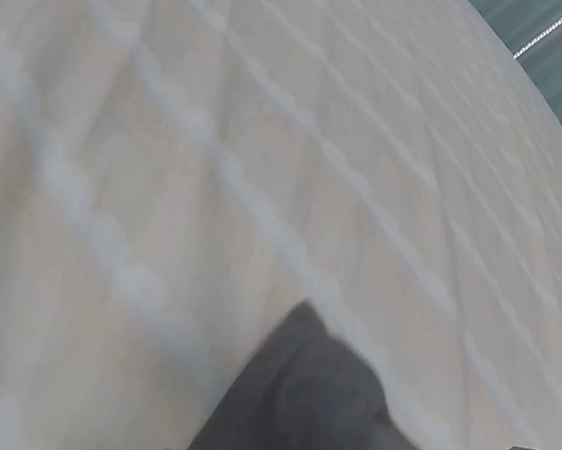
Input: What's the distance to the surface at x=414, y=19 from the camera position (centimeters)? Roughly is fine.
Output: 49
Input: How far is the surface at x=220, y=191 from me, looking through this camera (centimeters)? Roughly is fine.
Output: 19
Input: Checking: how far is the surface at x=55, y=180 from my camera right now (centimeters)? Roughly is fine.
Output: 15
Input: How far does the surface at x=424, y=46 lie from the point of view of this shot (centimeters)? Roughly is fine.
Output: 45
Input: What's the camera's distance to the surface at x=278, y=19 (centimeters)? Roughly is fine.
Output: 29
Input: The surface at x=407, y=217 is how far from the camera (centimeters)? Roughly is fine.
Output: 25
